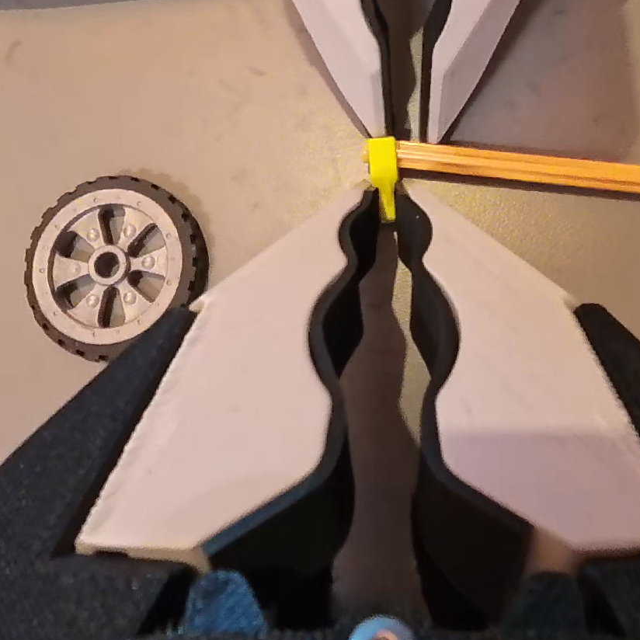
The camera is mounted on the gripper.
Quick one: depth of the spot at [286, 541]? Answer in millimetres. 72 millimetres
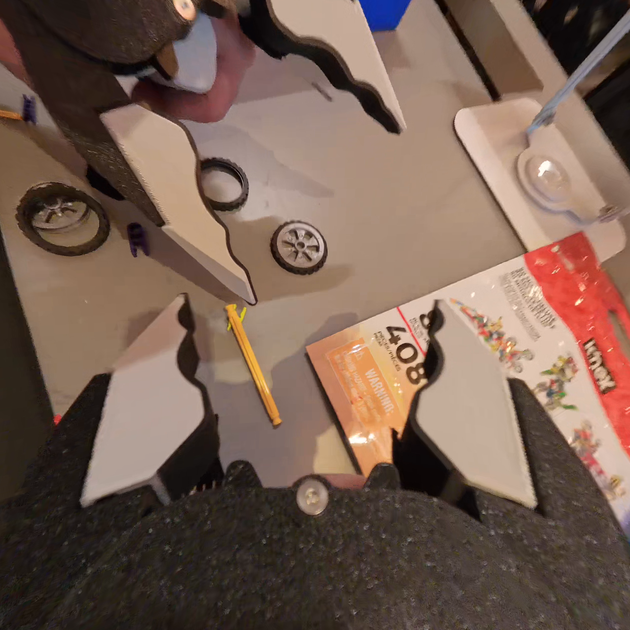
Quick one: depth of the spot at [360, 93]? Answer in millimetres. 144 millimetres
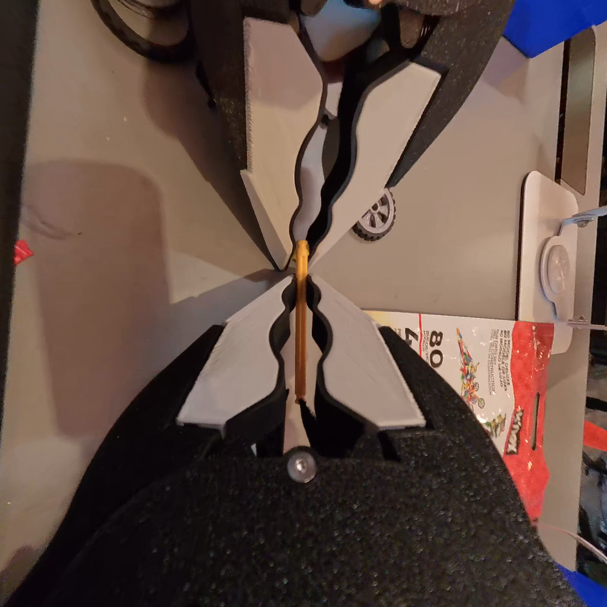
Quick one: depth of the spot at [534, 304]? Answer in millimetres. 317 millimetres
